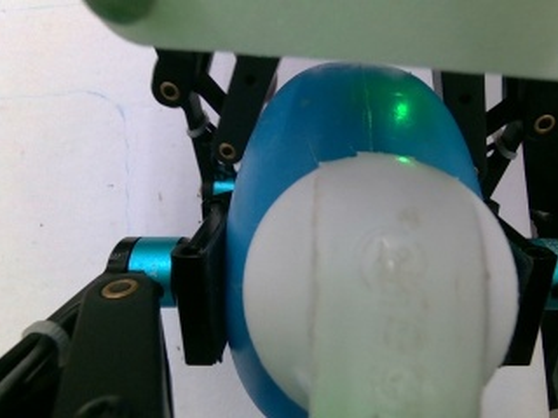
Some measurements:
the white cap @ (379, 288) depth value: 5 cm
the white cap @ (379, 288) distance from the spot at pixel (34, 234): 32 cm
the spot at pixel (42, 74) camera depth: 31 cm
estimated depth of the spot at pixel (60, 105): 31 cm
